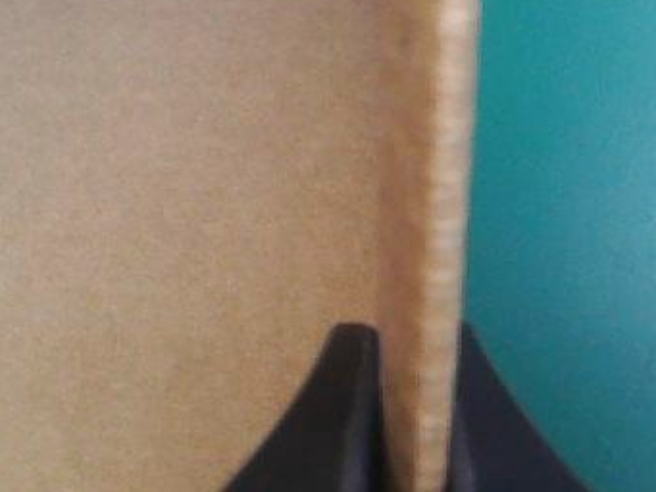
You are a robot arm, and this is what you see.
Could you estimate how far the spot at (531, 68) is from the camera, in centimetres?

41.6cm

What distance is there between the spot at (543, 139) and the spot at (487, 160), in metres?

0.026m

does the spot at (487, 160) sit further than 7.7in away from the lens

yep

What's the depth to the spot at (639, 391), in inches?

14.2in

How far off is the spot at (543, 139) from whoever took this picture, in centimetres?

40.5cm

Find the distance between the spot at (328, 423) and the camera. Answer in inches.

3.7in

